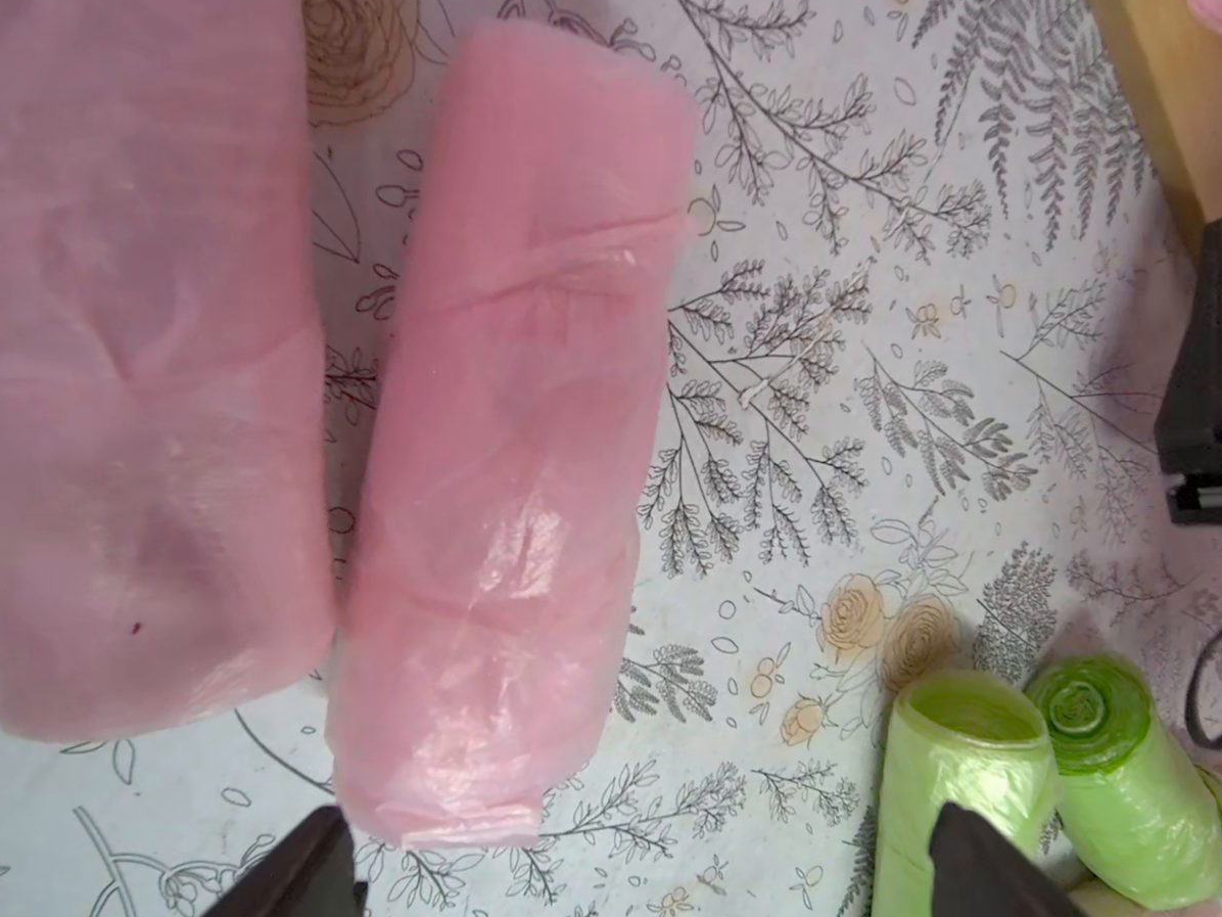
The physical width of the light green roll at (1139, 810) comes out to 5.4 cm.
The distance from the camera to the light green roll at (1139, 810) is 27.3 cm.
